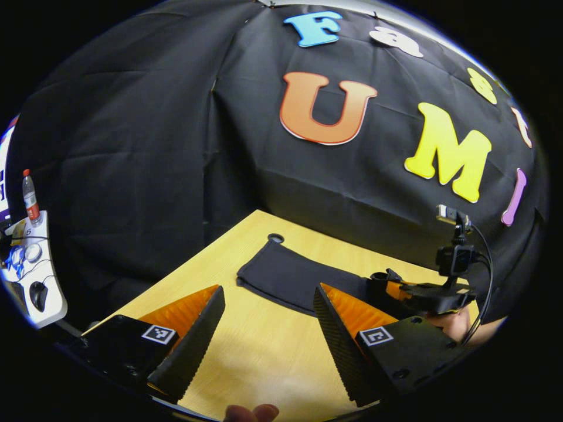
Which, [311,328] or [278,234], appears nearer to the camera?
[311,328]

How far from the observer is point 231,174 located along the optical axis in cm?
70.1

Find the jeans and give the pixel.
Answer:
(285,275)

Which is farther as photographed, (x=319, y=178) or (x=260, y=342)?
(x=319, y=178)

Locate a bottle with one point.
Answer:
(28,193)

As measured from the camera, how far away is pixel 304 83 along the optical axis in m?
0.476

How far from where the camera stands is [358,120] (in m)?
0.478

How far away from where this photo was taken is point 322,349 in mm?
249

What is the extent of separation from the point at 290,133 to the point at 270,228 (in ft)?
1.215

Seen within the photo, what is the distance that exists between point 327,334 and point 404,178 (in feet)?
1.883

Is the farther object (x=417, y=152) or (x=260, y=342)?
(x=417, y=152)

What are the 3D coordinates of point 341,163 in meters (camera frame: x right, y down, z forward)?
(0.188, -0.170, 0.552)

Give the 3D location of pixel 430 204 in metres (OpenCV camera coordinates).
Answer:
(0.503, -0.028, 0.486)

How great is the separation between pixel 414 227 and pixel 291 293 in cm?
50.0

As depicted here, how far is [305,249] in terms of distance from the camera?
0.571m

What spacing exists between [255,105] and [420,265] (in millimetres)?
929

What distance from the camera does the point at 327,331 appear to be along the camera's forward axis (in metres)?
0.097

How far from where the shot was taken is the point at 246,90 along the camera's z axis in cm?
51.4

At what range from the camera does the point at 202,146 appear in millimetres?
601
